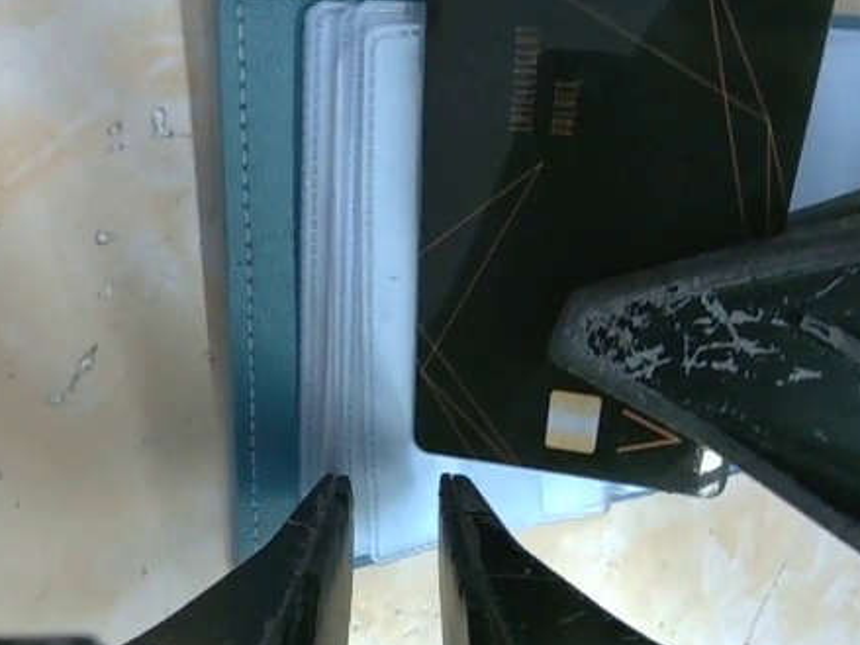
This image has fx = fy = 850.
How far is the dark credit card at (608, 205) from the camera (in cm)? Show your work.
True span ≈ 5.4 cm
Edge pixels: (422, 199), (786, 211)
Span in the image = √((786 − 422)² + (211 − 199)²) = 364 px
Depth = focal length × true span ÷ span in the image = 850 × 5.4 ÷ 364 = 12.6 cm
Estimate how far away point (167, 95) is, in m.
0.126
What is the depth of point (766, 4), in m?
0.111
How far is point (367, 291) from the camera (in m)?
0.144
